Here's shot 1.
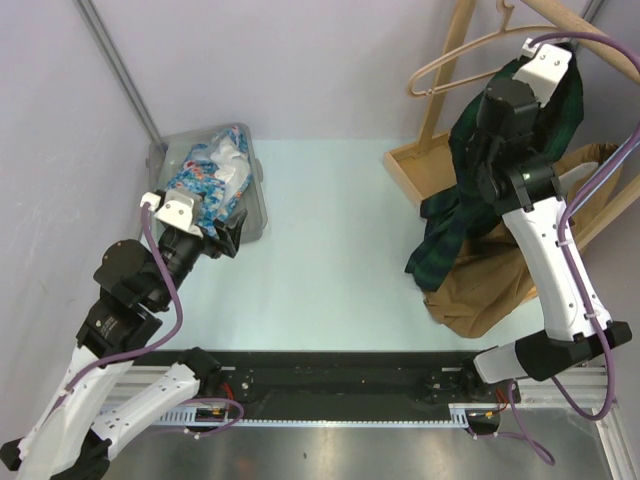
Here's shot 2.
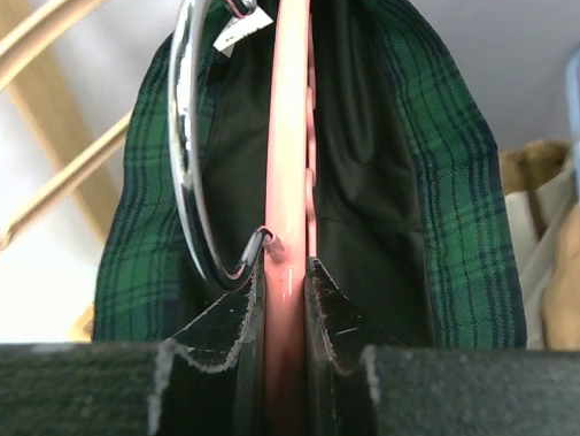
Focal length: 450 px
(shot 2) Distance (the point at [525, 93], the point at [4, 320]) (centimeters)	73
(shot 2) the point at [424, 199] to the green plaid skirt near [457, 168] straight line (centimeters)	2
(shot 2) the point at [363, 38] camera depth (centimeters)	22
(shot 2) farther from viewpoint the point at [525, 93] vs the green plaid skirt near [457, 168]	point at [525, 93]
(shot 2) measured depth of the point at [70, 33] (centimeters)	43
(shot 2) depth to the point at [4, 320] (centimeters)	65
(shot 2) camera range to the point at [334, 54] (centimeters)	22
